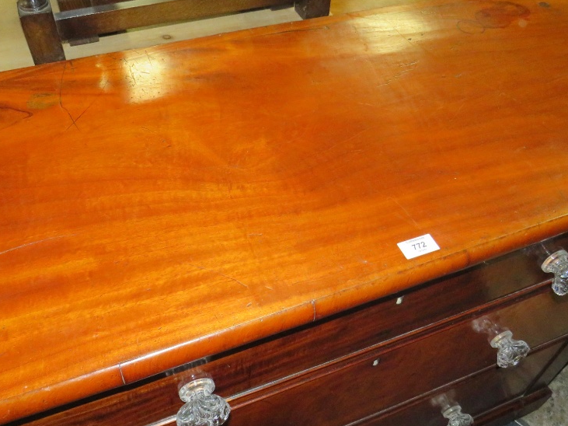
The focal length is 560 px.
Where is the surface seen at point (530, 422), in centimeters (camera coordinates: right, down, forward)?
(61, 52, 140)

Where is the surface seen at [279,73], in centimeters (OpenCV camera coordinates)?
(-1, -21, 83)

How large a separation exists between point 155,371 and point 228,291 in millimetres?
104

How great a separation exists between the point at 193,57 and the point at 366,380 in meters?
0.55

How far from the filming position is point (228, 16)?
3.74 feet

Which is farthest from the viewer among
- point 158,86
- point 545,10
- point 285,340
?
point 545,10

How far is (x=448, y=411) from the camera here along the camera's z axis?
3.51 feet

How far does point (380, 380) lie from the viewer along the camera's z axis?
86 cm

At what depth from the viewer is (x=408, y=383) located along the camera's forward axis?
92 cm

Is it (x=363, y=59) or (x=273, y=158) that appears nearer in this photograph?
(x=273, y=158)

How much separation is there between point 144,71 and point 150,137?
137 millimetres

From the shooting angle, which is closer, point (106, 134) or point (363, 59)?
point (106, 134)

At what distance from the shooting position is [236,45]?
86 cm

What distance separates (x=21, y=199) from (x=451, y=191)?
51 cm

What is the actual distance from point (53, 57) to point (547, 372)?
1.19 m

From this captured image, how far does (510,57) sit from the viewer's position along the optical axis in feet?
2.91

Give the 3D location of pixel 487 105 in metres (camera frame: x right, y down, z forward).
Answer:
(0.29, -0.16, 0.81)

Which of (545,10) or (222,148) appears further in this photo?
(545,10)

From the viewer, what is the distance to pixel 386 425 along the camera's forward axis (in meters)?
1.02

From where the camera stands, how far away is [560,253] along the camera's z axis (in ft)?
2.54

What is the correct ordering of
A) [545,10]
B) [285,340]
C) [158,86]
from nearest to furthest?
[285,340] → [158,86] → [545,10]

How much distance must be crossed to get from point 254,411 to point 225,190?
307 millimetres

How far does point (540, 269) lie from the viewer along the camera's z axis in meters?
0.81
